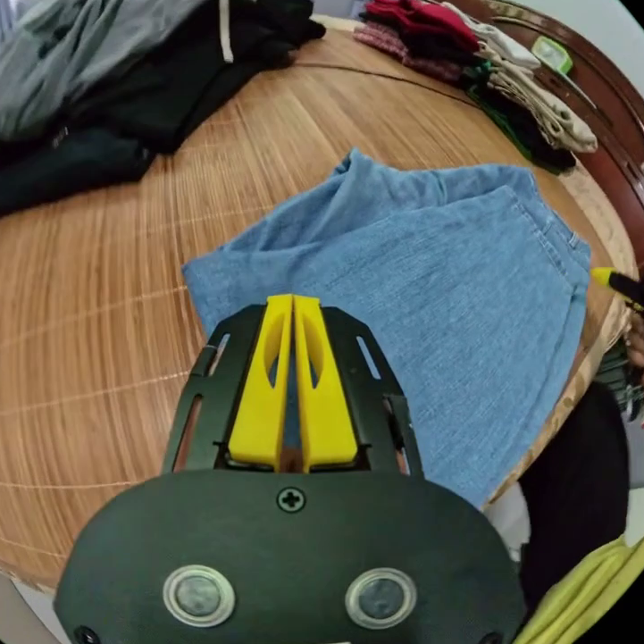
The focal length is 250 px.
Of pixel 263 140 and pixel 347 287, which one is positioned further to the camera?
pixel 263 140

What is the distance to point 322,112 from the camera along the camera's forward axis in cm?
35.5

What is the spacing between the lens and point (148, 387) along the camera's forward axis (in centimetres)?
17.6

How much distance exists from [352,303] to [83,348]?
25.8cm

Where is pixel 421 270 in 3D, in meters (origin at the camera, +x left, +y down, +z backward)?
(-0.104, -0.052, -0.250)

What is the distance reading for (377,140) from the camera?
14.11 inches

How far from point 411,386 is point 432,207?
0.224 metres

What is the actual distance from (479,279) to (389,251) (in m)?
0.125

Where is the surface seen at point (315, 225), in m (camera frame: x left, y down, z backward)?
(0.005, -0.095, -0.238)

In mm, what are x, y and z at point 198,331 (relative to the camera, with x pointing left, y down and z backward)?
(107, 10, -202)

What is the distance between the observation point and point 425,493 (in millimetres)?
51

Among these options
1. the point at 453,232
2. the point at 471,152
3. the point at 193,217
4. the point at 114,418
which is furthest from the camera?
the point at 471,152

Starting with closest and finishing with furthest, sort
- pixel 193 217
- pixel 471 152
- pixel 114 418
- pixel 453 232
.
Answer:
1. pixel 114 418
2. pixel 193 217
3. pixel 453 232
4. pixel 471 152

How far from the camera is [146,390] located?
0.572ft

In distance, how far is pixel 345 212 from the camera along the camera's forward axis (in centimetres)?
24.6

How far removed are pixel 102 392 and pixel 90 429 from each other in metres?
0.037

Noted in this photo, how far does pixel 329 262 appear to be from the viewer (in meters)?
0.232

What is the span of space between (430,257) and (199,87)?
0.431 meters

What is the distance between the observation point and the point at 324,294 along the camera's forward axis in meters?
0.222

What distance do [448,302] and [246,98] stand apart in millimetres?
467

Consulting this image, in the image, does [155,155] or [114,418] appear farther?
[155,155]

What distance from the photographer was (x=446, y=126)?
0.462 m

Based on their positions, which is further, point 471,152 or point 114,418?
point 471,152
